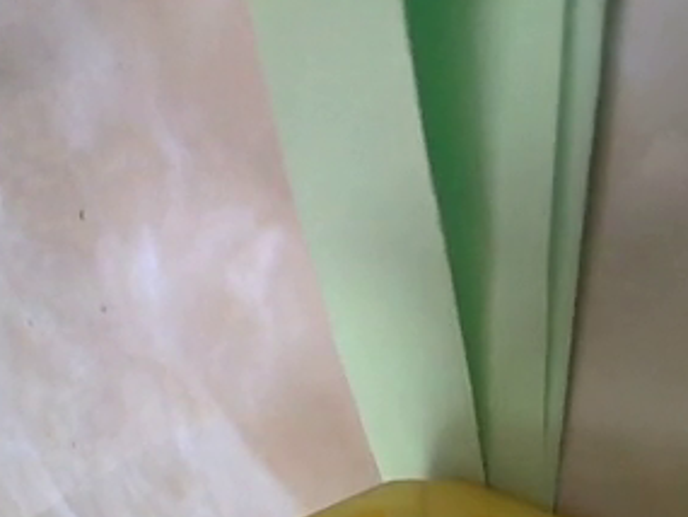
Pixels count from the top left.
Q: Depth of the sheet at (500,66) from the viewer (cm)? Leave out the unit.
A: 7.5
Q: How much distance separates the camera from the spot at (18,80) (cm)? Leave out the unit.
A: 15.4
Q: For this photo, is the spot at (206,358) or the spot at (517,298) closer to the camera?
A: spot at (517,298)
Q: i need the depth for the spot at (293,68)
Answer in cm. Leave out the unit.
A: 9.7
